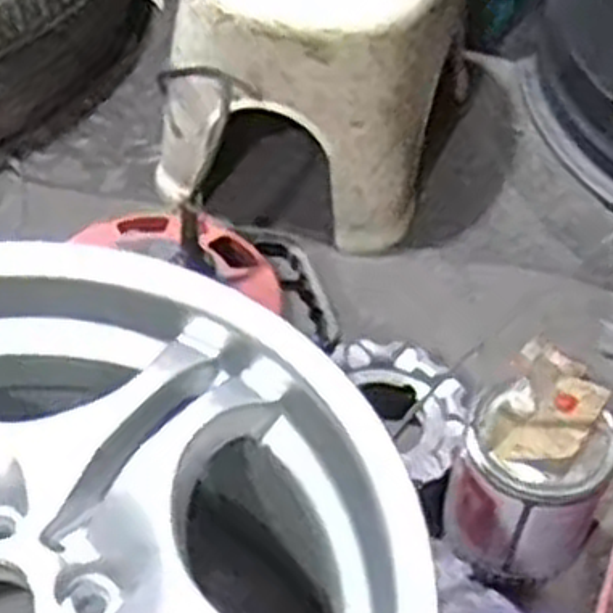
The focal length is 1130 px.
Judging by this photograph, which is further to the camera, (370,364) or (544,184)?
(544,184)

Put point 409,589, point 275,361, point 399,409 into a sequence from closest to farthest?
point 409,589 < point 275,361 < point 399,409

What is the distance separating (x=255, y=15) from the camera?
0.89m

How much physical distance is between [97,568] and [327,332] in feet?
1.20

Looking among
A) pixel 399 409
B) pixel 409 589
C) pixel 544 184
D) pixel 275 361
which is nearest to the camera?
pixel 409 589

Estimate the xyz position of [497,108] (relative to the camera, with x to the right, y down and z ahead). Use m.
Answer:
(0.192, -0.198, 1.128)

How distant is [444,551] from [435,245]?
30.6 centimetres

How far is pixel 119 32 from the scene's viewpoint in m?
1.14

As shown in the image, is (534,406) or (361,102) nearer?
(534,406)

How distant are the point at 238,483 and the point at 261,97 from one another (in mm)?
330

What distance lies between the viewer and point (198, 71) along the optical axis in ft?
2.98

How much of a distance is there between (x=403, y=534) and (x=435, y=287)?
42.1 centimetres

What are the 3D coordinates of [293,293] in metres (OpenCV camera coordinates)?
(-0.011, -0.011, 0.957)

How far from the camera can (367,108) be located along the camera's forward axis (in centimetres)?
91.4

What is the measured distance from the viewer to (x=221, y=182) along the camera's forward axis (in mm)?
1049

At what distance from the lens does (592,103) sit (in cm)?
104.9

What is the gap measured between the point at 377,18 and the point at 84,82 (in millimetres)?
352

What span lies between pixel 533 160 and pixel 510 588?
444 millimetres

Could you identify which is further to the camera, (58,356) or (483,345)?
(483,345)

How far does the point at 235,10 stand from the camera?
890 millimetres

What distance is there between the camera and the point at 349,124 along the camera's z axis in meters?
0.92

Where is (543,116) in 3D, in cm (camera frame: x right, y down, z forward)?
(23.1, -18.6, 110.1)

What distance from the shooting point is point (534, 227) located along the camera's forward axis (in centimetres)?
103.0
